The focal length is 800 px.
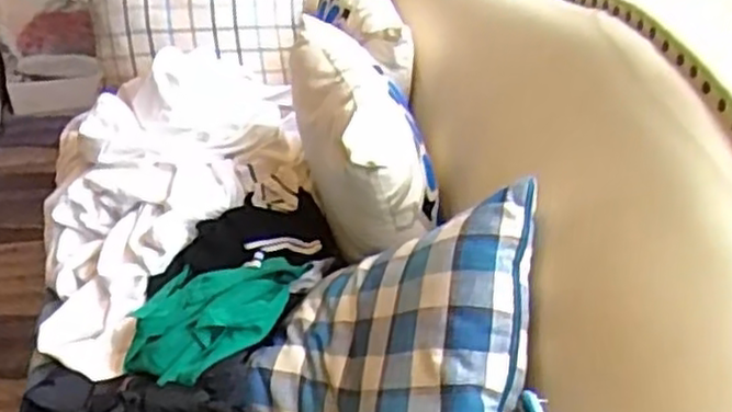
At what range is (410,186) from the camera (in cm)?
108.1

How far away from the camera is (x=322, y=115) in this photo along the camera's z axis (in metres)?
1.14

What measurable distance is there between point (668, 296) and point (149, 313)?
673 millimetres

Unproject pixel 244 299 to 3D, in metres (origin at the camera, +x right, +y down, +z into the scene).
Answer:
(-0.169, 0.130, 1.094)

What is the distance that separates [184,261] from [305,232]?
0.632ft

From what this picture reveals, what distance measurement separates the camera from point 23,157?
2130mm

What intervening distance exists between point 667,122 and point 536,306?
9.45 inches

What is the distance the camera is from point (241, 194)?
4.225ft

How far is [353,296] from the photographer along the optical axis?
1048mm

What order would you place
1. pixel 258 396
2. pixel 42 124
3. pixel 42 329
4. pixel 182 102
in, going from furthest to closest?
pixel 42 124 > pixel 182 102 > pixel 42 329 > pixel 258 396

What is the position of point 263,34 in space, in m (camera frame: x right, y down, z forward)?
(-0.193, -0.322, 1.502)

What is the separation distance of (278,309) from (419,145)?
0.990 feet

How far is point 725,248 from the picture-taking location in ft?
2.56

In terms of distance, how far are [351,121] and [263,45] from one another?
522mm

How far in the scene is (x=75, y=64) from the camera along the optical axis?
7.538 ft

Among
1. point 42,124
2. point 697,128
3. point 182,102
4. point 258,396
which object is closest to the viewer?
point 697,128

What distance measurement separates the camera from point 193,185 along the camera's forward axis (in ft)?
4.18

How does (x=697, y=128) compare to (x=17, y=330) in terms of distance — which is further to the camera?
(x=17, y=330)

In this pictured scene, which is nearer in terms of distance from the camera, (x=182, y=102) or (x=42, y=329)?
(x=42, y=329)

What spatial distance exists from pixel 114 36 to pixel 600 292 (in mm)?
1013

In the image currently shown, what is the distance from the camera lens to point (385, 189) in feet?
3.44

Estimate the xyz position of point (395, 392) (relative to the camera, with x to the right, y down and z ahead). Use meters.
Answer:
(0.032, 0.205, 0.872)

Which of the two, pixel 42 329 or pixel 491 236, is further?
pixel 42 329
